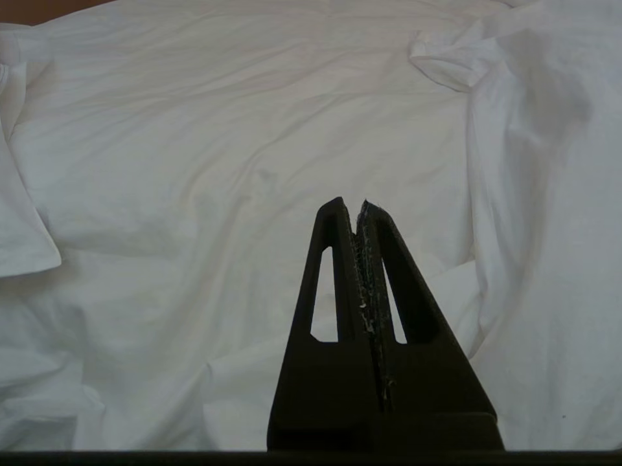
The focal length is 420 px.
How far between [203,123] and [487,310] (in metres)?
0.340

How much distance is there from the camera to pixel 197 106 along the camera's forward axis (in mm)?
482

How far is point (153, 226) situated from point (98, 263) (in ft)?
0.199

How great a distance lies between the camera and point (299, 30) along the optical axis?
857 millimetres

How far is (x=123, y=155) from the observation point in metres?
0.422

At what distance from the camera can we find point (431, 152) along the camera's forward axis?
405 millimetres

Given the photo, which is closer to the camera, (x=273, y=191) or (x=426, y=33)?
(x=273, y=191)

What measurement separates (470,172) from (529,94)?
12.1 centimetres

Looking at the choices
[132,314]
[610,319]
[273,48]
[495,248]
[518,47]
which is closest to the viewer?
[610,319]

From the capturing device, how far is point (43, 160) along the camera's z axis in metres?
0.422

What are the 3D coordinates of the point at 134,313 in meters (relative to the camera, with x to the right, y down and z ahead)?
(-0.159, 0.073, 0.381)

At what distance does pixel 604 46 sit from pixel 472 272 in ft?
0.828

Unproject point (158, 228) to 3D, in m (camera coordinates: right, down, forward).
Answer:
(-0.141, -0.004, 0.392)

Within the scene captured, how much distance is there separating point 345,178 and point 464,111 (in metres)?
0.161

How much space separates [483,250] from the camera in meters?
0.347

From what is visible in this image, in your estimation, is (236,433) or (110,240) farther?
(110,240)

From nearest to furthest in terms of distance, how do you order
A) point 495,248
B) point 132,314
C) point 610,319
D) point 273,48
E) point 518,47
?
point 610,319 < point 495,248 < point 132,314 < point 518,47 < point 273,48

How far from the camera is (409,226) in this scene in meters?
0.377

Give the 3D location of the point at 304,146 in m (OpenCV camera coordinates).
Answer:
(-0.007, -0.087, 0.423)

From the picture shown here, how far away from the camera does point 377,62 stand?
0.660 meters

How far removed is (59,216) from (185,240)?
0.125 m

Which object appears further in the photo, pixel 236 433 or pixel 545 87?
pixel 545 87

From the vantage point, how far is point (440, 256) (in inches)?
14.47
